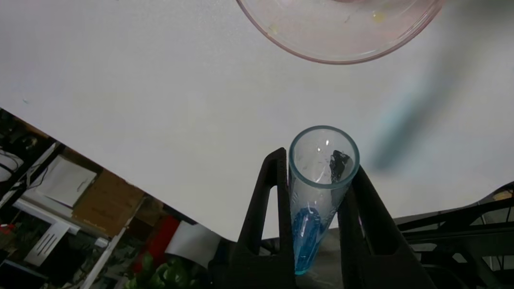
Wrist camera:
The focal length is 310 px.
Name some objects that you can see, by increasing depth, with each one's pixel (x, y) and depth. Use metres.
cardboard box: [107, 206], 2.142 m
white paper sheet: [196, 243], 2.307 m

